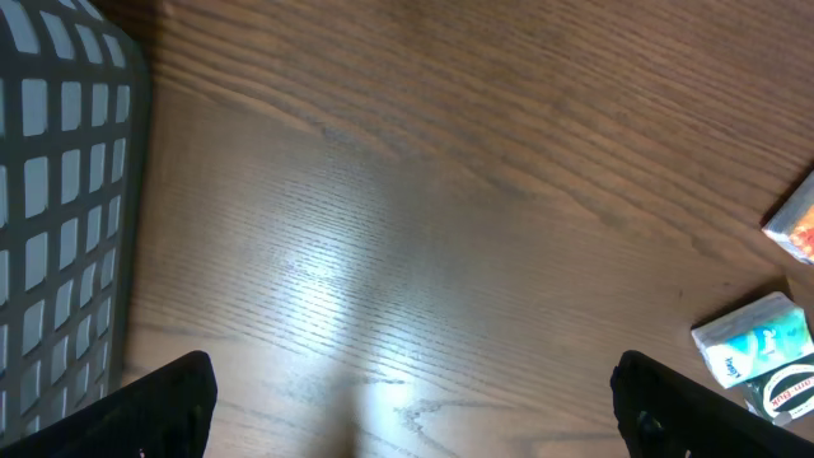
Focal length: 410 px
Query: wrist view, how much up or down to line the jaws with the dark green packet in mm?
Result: That's 205 millimetres down, gripper frame.
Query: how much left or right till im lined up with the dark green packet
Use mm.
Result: That's 314 millimetres to the right.
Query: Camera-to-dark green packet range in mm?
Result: Looks like 347 millimetres.
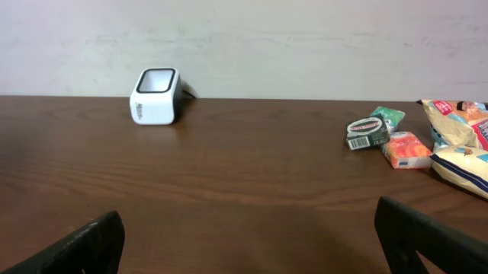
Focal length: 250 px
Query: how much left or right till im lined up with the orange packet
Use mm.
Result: That's 244 millimetres to the right.
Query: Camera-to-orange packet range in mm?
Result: Looks like 364 millimetres.
